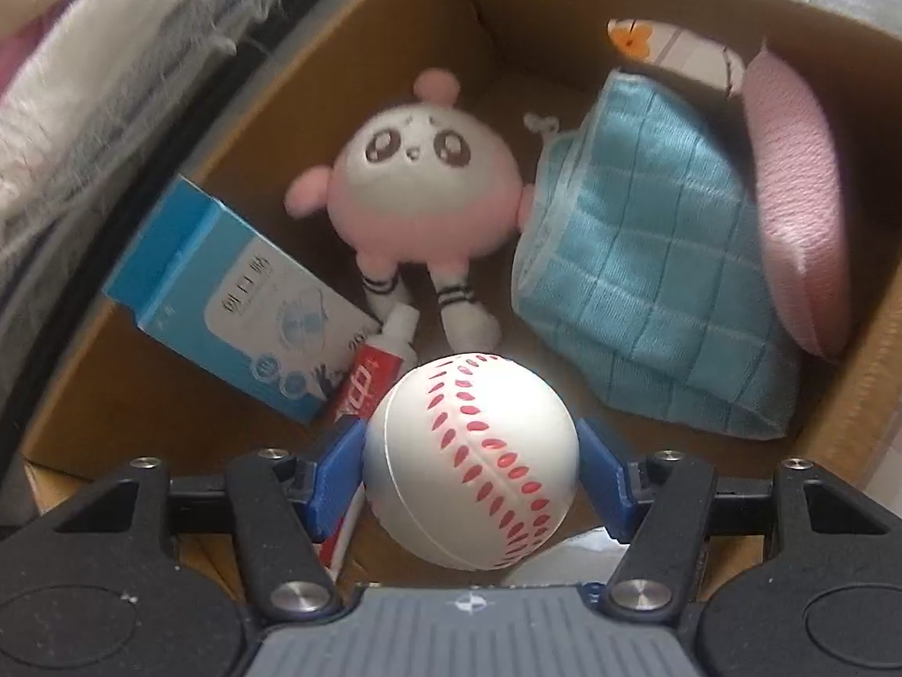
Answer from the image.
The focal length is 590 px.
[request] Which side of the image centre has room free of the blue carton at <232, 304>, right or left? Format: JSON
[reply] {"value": "right"}
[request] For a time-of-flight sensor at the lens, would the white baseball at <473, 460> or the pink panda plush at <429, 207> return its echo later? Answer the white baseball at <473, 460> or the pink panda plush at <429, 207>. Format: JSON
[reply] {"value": "the pink panda plush"}
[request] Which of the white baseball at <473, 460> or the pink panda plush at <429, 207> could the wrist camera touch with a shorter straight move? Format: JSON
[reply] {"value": "the white baseball"}
